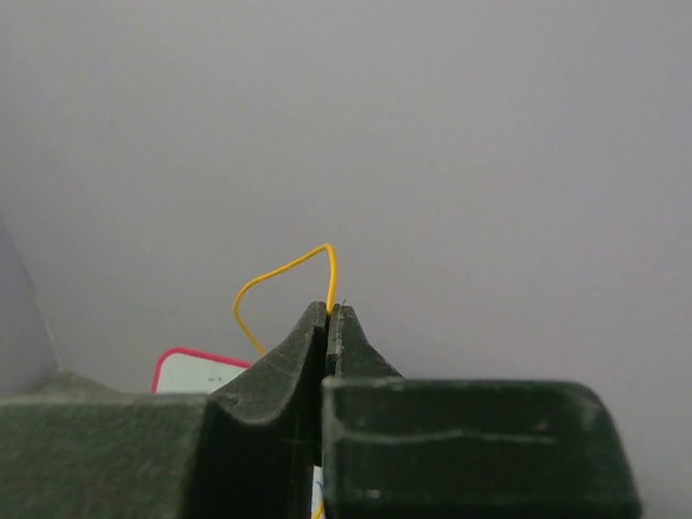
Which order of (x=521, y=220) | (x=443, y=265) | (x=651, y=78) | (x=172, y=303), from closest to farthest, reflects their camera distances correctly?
(x=651, y=78) → (x=521, y=220) → (x=443, y=265) → (x=172, y=303)

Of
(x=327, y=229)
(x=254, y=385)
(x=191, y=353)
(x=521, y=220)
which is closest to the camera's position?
(x=254, y=385)

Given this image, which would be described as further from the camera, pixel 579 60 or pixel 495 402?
pixel 579 60

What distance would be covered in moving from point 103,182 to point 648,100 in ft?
1.773

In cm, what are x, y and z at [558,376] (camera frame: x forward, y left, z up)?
(39.7, -18.1, -10.0)

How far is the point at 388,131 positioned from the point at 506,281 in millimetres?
153

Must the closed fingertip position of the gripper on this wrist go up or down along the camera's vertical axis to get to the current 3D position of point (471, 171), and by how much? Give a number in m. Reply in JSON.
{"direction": "up", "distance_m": 0.084}

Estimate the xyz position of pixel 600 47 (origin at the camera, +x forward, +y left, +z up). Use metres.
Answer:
(0.275, -0.152, 0.127)

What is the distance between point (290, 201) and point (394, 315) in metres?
0.145

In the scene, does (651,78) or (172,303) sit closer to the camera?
(651,78)

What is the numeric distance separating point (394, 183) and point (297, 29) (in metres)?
0.139

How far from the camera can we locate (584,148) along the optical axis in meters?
0.307

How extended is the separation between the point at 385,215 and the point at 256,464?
0.360 meters

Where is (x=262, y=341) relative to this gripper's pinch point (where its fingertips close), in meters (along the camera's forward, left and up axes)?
(0.401, 0.094, -0.077)

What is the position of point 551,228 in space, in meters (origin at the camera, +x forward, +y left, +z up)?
(0.341, -0.151, 0.023)

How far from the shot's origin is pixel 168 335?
637 mm

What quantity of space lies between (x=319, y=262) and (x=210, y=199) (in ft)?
0.439

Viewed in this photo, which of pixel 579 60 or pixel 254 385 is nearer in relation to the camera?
pixel 254 385

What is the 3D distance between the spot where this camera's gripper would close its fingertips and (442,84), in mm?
239

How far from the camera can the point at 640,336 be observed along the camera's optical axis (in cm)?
34.8

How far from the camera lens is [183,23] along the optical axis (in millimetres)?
399

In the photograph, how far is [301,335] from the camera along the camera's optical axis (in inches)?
4.35

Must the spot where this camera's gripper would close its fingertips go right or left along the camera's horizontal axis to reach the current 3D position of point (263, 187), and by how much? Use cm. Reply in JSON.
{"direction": "left", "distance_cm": 7.4}

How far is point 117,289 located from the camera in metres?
0.642

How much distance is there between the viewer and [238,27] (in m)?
0.378

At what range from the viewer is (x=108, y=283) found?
643mm

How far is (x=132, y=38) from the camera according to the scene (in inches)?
16.99
